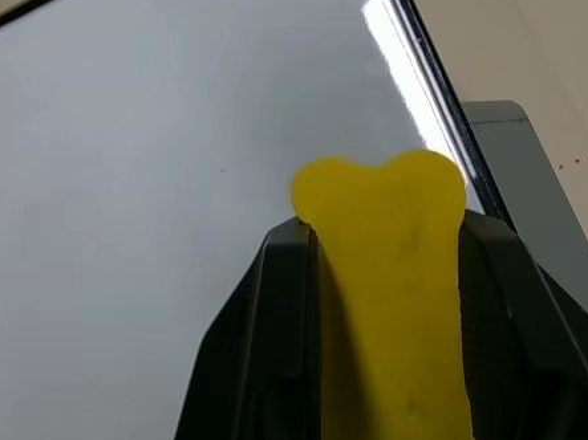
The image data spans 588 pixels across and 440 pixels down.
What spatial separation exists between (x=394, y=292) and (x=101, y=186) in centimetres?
9.9

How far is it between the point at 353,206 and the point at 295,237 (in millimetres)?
11

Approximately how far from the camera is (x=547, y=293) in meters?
0.067

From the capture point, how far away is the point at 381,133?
0.431 feet

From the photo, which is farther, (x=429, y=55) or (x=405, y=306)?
(x=429, y=55)

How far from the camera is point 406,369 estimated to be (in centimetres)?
8.5

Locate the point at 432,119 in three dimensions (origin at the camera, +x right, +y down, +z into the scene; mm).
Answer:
(35, -25, 128)

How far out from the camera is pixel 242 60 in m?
0.145

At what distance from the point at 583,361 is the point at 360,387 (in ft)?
0.120

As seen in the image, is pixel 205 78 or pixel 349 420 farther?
pixel 205 78

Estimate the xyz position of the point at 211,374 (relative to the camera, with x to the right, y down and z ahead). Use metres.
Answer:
(-0.010, 0.019, 0.065)

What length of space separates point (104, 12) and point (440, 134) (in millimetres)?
109

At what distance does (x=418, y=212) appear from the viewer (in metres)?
0.086

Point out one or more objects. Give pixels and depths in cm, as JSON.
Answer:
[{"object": "yellow eraser", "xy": [390, 304], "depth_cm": 8.6}]

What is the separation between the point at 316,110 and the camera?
137 millimetres

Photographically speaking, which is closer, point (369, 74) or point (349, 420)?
point (349, 420)

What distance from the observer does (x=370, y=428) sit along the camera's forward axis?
0.086 m

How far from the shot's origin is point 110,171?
0.496ft
